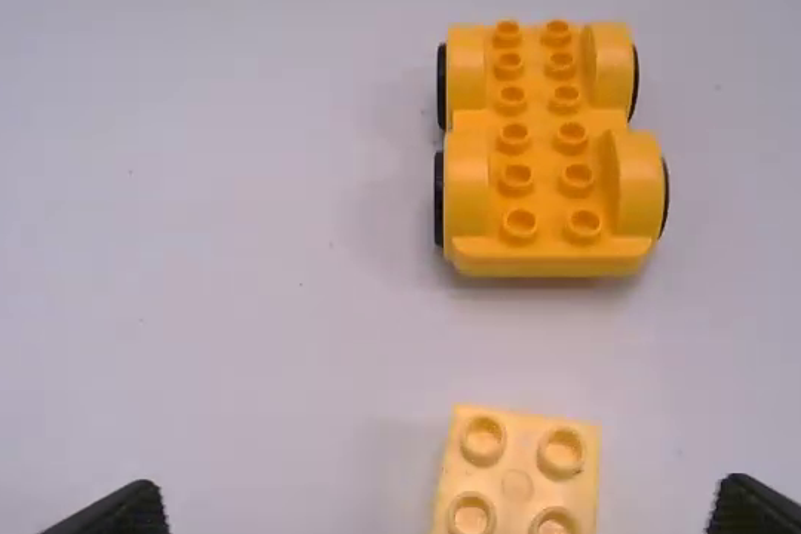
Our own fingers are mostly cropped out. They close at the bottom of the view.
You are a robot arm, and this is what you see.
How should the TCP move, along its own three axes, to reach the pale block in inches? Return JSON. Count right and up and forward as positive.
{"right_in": 0.5, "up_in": -0.3, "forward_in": 0.1}
